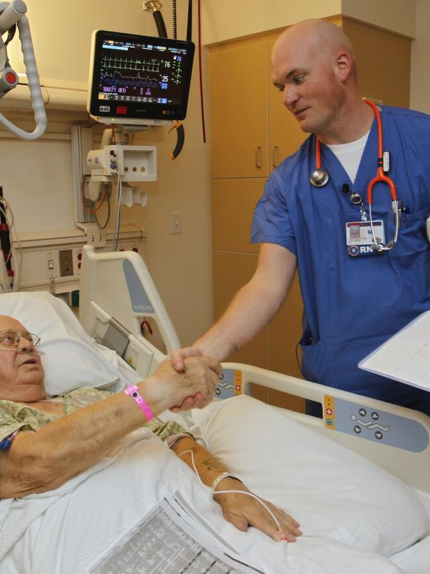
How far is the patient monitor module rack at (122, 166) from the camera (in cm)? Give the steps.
Edges: (86, 163), (157, 163)
Actual span ~ 27.5 cm
Apparent span = 157 - 86 = 71 px
Focal length ~ 640 px
Distance = focal length * actual span / apparent span = 640 * 27.5 / 71 = 247.9 cm
